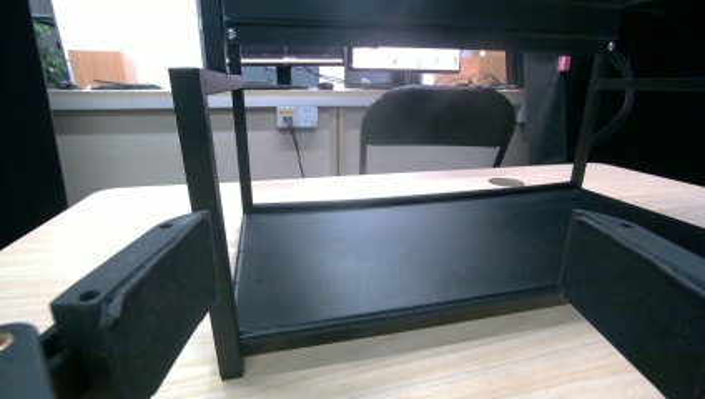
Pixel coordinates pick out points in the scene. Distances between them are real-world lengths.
The distance separating the point at (50, 260) and the point at (621, 123) is roughly 175.7 cm.
The distance from the camera to the point at (621, 123) is 141.6 cm.
In the depth comparison of the point at (348, 140) and the point at (50, 260), the closer one is the point at (50, 260).
Along the camera's viewing axis, the point at (268, 346) is 21.4 cm out.
Of the two, the point at (439, 167) and the point at (115, 236), the farther is the point at (439, 167).
